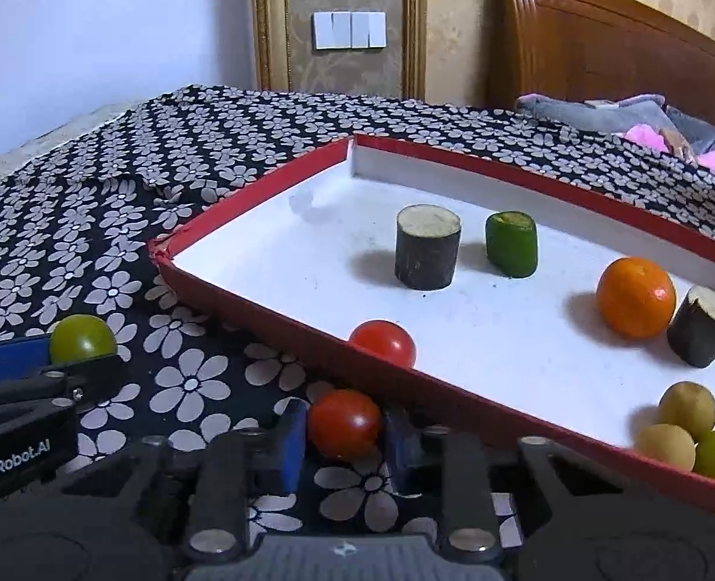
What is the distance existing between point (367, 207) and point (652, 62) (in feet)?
4.99

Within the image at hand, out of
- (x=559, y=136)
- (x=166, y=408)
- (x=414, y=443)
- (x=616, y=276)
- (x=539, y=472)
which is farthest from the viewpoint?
(x=559, y=136)

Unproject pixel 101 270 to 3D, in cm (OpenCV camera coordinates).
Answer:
(-16.2, -1.4, 24.8)

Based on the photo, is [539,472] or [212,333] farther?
[212,333]

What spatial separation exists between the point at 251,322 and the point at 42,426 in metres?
0.10

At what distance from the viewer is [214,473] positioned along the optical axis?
0.239 ft

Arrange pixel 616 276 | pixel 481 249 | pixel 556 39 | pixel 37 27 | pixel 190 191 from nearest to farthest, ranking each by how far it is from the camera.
pixel 616 276 < pixel 481 249 < pixel 190 191 < pixel 37 27 < pixel 556 39

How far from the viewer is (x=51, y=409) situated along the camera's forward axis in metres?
0.10

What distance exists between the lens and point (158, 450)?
7.9cm

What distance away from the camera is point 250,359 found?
7.53 inches

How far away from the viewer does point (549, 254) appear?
0.25 m

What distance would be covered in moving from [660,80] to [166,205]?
1660 mm

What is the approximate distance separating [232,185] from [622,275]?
0.26m

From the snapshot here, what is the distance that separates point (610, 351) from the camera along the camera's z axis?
190 mm

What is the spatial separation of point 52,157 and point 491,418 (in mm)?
608

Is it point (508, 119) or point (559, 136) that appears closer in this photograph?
point (559, 136)

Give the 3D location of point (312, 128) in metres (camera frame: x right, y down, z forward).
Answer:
(-0.051, -0.184, 0.477)

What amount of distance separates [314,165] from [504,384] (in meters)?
0.20

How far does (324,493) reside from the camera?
14.3 cm

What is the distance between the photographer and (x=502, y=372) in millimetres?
184

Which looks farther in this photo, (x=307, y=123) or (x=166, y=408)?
(x=307, y=123)

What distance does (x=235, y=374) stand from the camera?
0.606ft

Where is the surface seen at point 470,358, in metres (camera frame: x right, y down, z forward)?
(0.051, 0.030, 0.192)
